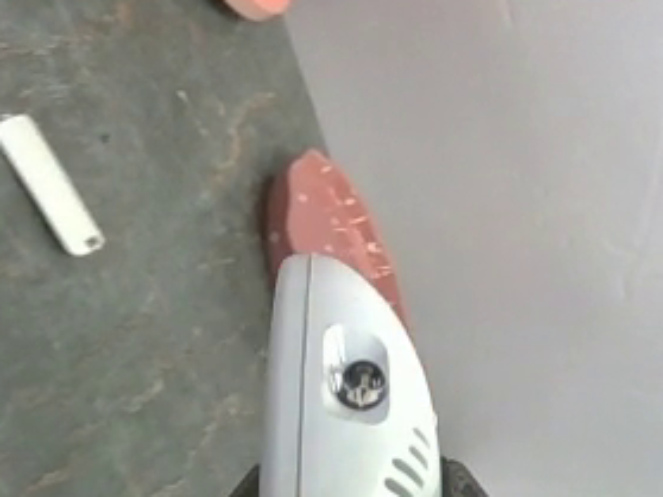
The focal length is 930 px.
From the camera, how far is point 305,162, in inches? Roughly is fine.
Its depth is about 25 in.

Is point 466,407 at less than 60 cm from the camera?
no

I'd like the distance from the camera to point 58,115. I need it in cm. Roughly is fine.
It's about 42 cm away.

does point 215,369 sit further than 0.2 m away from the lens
yes

